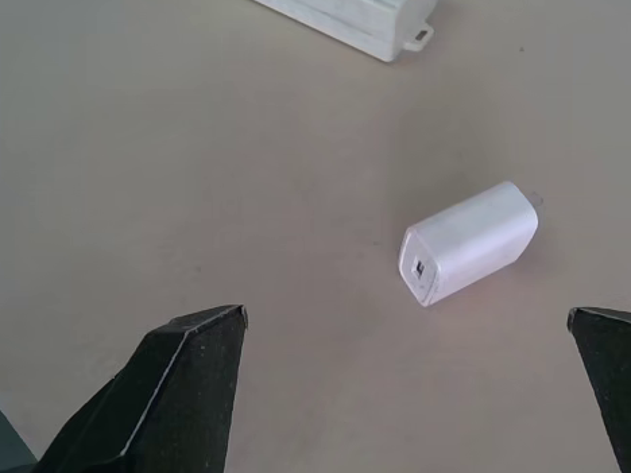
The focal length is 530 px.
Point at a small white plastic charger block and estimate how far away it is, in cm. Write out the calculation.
Pixel: (483, 233)
Opposite edges: (401, 276), (533, 208)
Size in pixels = sqrt((533 - 401)^2 + (276 - 208)^2) = 148 px
Physical size ≈ 5.8 cm
Depth = focal length * physical size / size in pixels = 530 * 5.8 / 148 = 20.8 cm
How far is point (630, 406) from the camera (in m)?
0.082
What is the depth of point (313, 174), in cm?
23.9
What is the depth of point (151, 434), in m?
0.062
